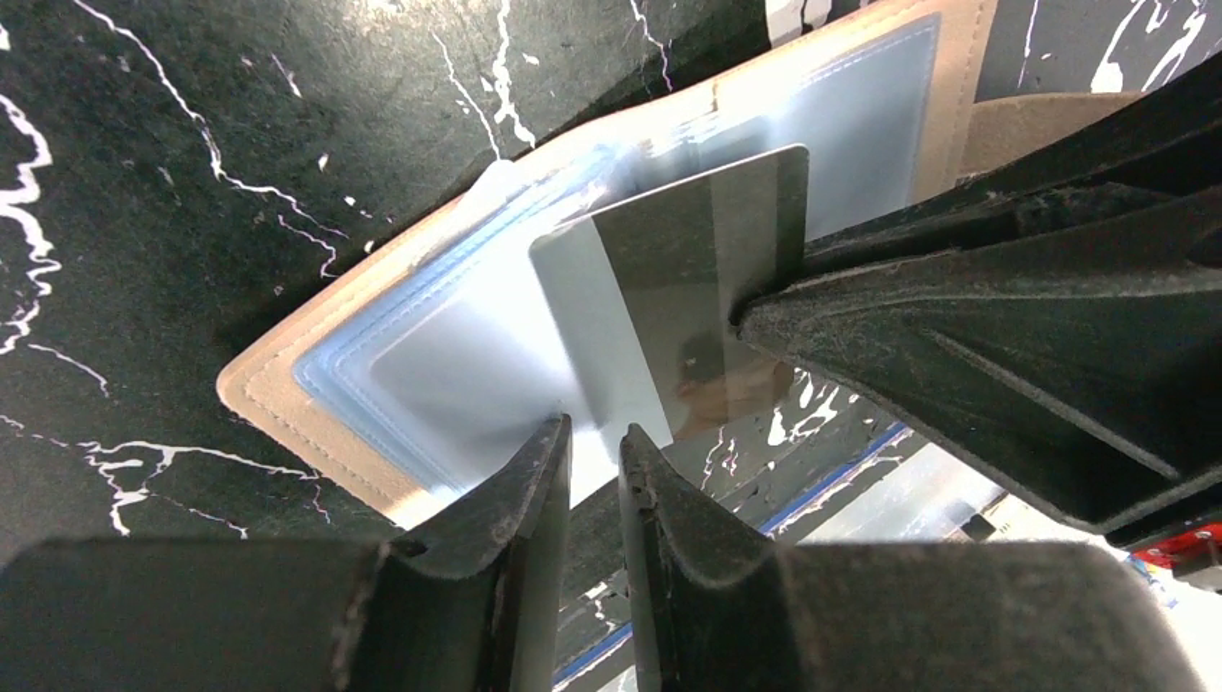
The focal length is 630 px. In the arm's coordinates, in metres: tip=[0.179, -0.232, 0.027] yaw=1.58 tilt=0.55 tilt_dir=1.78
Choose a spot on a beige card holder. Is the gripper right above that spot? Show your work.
Beige card holder: pixel (360, 381)
Spot straight below the gripper: (584, 418)
Error right in the picture ≈ -0.045 m
Error up in the picture ≈ 0.034 m
Picture right, in the arm's axes = (cos(yaw), sin(yaw)) = (cos(1.58), sin(1.58)) = (-0.009, 1.000)
Picture up, in the arm's axes = (-sin(yaw), cos(yaw)) = (-1.000, -0.009)
Move = error right × picture right + error up × picture up = -0.045 × (-0.009, 1.000) + 0.034 × (-1.000, -0.009) = (-0.034, -0.045) m
Target = tip + move = (0.179, -0.232) + (-0.034, -0.045) = (0.145, -0.277) m
Length of the move = √((-0.034)² + (-0.045)²) = 0.056 m
Lined up (within 0.02 m)? 0.056 ≥ 0.02, so no
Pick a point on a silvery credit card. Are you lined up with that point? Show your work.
Silvery credit card: pixel (693, 276)
Spot straight below the gripper: (584, 418)
Error right in the picture ≈ 0.023 m
Error up in the picture ≈ 0.038 m
Picture right, in the arm's axes = (cos(yaw), sin(yaw)) = (cos(1.58), sin(1.58)) = (-0.009, 1.000)
Picture up, in the arm's axes = (-sin(yaw), cos(yaw)) = (-1.000, -0.009)
Move = error right × picture right + error up × picture up = 0.023 × (-0.009, 1.000) + 0.038 × (-1.000, -0.009) = (-0.038, 0.023) m
Target = tip + move = (0.179, -0.232) + (-0.038, 0.023) = (0.141, -0.209) m
Length of the move = √((-0.038)² + 0.023²) = 0.044 m
Lined up (within 0.02 m)? 0.044 ≥ 0.02, so no
